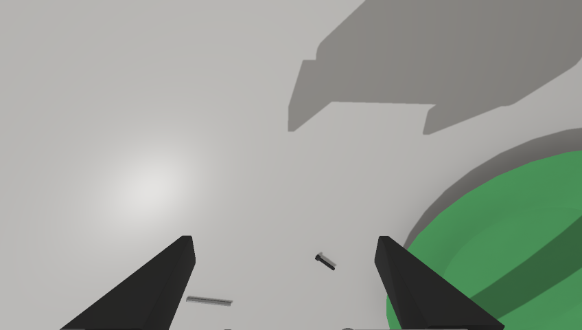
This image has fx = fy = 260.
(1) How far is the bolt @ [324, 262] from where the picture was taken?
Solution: It's 22.4 cm away.
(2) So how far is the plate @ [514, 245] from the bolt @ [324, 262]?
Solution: Just about 16.0 cm.
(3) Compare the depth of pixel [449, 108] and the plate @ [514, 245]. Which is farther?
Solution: The plate @ [514, 245] is farther.
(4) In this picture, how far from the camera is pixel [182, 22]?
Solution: 15.4 cm, roughly.
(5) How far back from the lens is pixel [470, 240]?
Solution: I'd estimate 21.6 cm.
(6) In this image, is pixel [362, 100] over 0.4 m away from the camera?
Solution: Nope
